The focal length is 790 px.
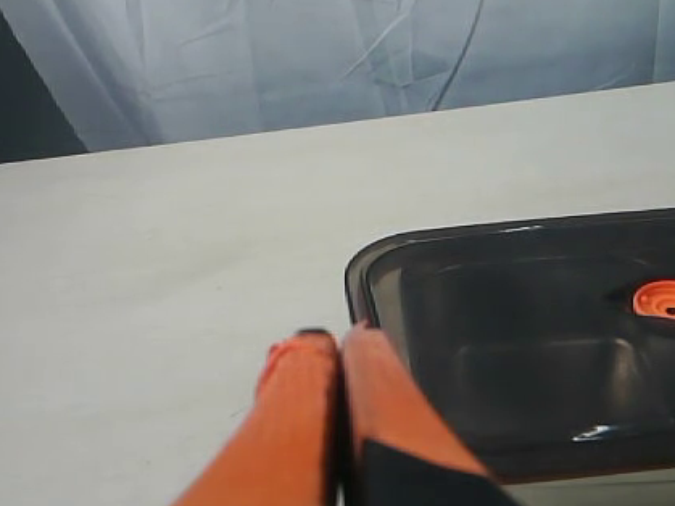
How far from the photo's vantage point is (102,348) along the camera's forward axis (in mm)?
461

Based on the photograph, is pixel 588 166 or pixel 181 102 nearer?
pixel 588 166

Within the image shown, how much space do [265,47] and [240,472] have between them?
2.312ft

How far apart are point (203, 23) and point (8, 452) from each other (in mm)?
457

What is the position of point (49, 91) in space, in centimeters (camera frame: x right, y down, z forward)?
(-29.4, -16.5, 79.6)

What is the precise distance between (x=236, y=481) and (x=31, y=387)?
1.295ft

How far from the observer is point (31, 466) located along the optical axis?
391 millimetres

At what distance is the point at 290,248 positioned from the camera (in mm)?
533

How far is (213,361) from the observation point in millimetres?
443

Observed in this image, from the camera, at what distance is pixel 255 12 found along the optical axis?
2.393ft

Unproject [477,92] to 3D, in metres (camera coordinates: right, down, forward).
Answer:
(0.143, -0.164, 0.801)

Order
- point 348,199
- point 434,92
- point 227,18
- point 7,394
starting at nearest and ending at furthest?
1. point 7,394
2. point 348,199
3. point 227,18
4. point 434,92

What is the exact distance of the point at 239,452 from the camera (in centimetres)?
8.5

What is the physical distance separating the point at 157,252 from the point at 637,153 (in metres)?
0.37

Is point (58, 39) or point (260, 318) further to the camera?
point (58, 39)

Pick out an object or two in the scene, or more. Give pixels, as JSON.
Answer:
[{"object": "lid", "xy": [592, 311]}]

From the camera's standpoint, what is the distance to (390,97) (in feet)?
2.60

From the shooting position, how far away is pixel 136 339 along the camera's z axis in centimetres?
46.6
